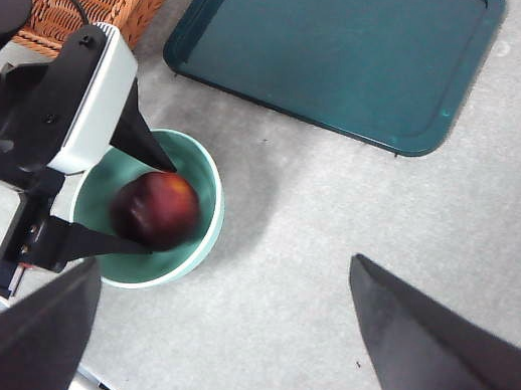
Query: gripper moves left: farther from the green bowl at pixel (118, 168)?
A: Yes B: No
Result: B
Query: Gripper should approach the dark tray at pixel (363, 49). Up or down in the image?
A: down B: up
Result: B
Query: The dark tray at pixel (363, 49) is the target. Which way does the green bowl at pixel (118, 168) have to move in the image to reach it, right or left?
A: right B: left
Result: A
Query: Does the green bowl at pixel (118, 168) need to move down or up in the image so that it reaches the dark tray at pixel (363, 49)?
A: down B: up
Result: B
